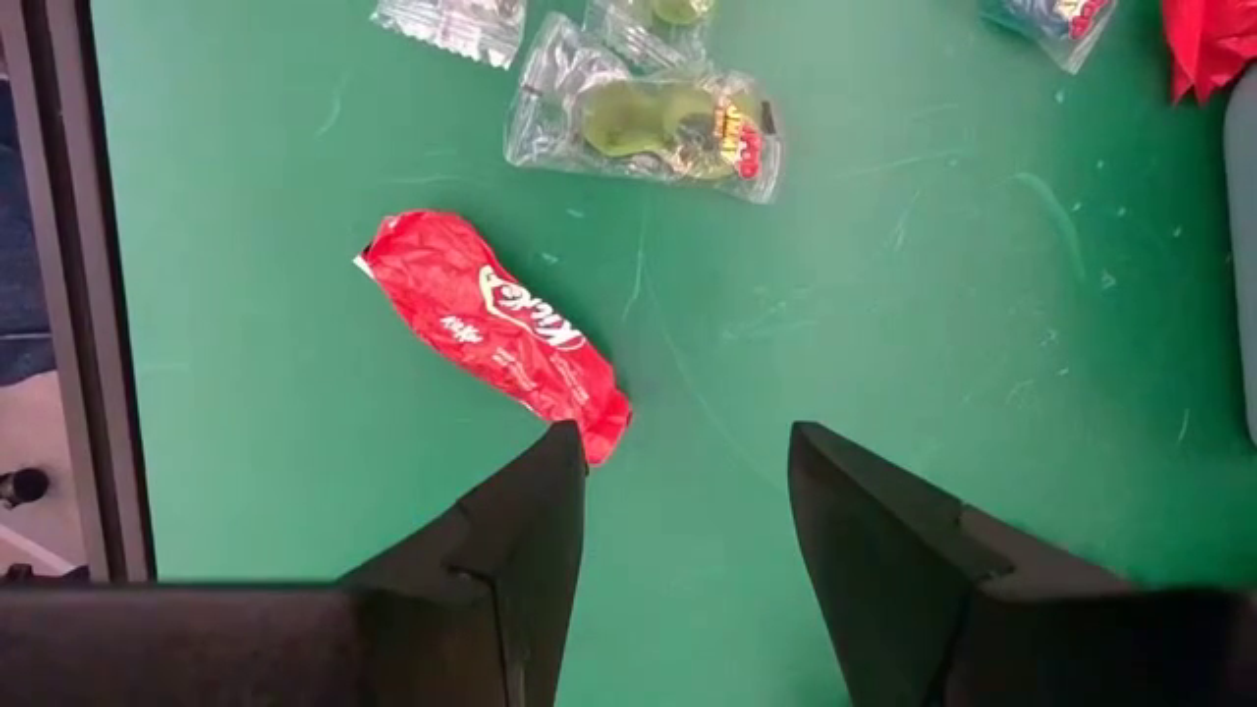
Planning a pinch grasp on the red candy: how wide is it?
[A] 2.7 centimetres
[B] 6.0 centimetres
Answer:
A
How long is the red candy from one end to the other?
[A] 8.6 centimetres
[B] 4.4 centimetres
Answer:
A
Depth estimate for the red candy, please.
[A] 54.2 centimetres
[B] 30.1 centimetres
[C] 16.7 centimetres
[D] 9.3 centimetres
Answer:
C
